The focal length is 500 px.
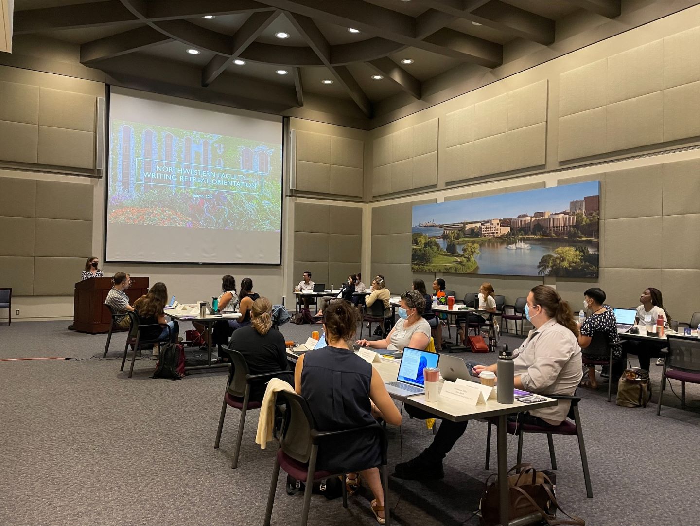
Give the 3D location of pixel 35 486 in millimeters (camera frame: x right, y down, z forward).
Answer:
(-1933, 1370, 3047)

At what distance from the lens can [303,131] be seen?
543 inches

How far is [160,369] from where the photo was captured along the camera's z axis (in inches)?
235

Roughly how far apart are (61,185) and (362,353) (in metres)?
9.97

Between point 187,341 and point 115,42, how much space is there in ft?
22.9

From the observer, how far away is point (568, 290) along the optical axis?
9312 mm

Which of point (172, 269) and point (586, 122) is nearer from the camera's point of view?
point (586, 122)

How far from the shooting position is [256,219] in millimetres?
13273

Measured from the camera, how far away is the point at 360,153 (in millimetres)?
14750

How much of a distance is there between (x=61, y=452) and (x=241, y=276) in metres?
9.65

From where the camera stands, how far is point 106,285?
8.86 m

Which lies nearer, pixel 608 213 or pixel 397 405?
pixel 397 405

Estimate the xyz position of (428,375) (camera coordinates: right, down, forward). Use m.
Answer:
(0.41, 0.59, 2.60)

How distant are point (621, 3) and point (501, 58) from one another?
269 centimetres

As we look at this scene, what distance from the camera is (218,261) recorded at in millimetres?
12750

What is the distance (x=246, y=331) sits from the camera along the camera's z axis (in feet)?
12.2

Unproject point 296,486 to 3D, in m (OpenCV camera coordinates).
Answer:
(-0.33, 1.37, 3.04)

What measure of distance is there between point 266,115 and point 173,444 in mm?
11035

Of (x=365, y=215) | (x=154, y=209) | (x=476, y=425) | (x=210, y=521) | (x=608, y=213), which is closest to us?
(x=210, y=521)

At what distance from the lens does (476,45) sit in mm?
10391

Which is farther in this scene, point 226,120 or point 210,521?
point 226,120

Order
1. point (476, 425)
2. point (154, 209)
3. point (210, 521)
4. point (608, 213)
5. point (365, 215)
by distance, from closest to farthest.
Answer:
point (210, 521), point (476, 425), point (608, 213), point (154, 209), point (365, 215)

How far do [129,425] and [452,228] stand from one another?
29.5 ft
